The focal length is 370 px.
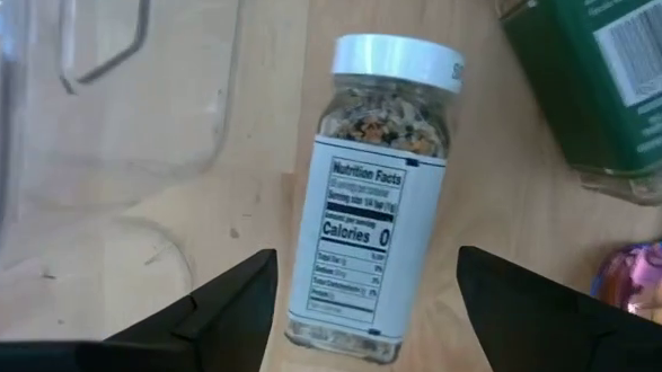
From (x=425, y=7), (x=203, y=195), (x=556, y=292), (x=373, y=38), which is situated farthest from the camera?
(x=203, y=195)

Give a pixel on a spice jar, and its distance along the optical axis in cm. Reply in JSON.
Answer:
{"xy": [372, 203], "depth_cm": 11.0}

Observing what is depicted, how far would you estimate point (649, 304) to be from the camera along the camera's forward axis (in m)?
0.13

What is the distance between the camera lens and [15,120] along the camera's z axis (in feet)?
0.56

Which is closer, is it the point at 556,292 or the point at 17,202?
the point at 556,292

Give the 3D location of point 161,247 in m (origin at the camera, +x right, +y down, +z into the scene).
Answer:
(-0.080, 0.029, 0.170)

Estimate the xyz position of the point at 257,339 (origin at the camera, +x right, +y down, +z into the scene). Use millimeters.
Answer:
(-18, 37, 86)

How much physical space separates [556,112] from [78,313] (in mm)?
232

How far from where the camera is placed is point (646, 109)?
0.325ft

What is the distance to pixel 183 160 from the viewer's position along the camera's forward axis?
163 millimetres

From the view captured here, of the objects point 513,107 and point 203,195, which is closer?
point 513,107

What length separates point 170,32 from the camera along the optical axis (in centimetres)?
15.5

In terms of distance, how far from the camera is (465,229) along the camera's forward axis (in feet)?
0.50

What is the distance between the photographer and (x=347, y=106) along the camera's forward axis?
0.11 m

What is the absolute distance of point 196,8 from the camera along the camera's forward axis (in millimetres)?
153

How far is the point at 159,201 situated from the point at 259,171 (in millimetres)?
50

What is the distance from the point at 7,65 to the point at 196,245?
0.12 meters

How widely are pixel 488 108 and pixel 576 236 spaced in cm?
6.4

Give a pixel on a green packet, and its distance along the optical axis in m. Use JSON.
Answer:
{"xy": [599, 79], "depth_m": 0.101}
